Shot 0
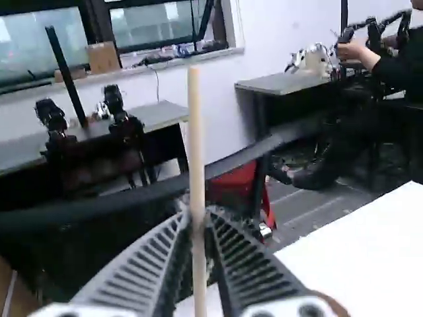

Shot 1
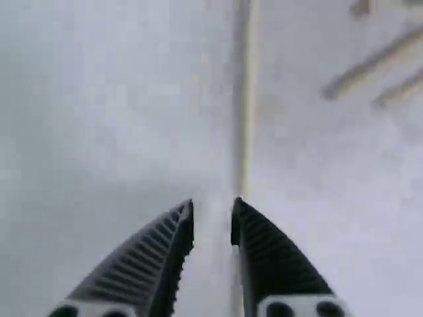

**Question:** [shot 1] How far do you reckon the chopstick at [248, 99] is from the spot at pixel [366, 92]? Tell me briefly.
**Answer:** Straight line: 0.05 meters.

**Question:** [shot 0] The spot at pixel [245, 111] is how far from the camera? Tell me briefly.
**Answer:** 2.39 meters from the camera.

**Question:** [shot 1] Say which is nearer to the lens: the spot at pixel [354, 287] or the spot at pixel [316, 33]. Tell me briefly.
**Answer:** the spot at pixel [316, 33]

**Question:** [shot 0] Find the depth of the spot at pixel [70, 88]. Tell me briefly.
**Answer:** About 1.26 meters from the camera.

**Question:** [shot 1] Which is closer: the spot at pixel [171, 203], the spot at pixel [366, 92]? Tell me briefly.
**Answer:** Going with the spot at pixel [366, 92].

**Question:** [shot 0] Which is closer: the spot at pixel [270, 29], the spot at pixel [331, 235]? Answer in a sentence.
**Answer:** It's the spot at pixel [331, 235].

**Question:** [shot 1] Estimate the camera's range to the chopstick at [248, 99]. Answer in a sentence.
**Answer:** That's 0.14 meters.

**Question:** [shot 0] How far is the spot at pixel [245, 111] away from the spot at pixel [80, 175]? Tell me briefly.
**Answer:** Looks like 1.48 meters.

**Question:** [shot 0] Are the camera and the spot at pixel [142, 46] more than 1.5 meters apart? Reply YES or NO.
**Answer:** YES

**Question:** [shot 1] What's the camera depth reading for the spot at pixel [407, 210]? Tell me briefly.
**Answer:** 0.14 meters.

